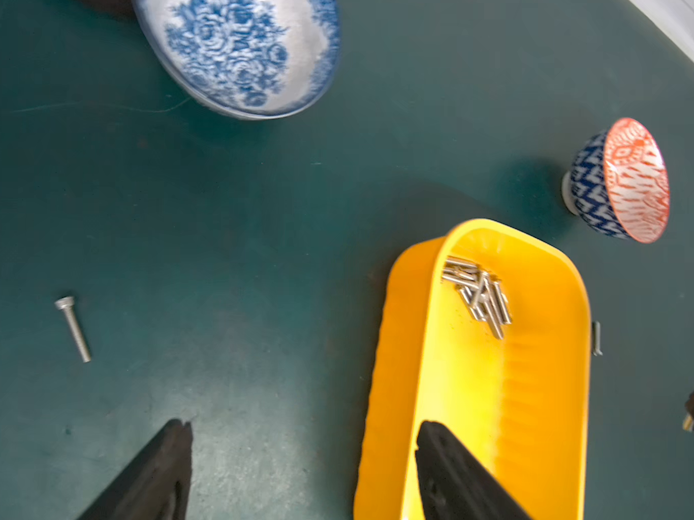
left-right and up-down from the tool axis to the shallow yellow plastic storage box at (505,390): right: 17.5 cm, down: 15.1 cm
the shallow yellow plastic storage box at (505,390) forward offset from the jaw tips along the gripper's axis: 15.2 cm
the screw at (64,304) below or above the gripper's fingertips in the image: above
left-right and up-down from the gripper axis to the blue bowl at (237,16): left: 4.4 cm, up: 11.5 cm
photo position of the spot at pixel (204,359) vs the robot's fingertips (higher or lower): higher
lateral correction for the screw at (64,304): left: 12.9 cm
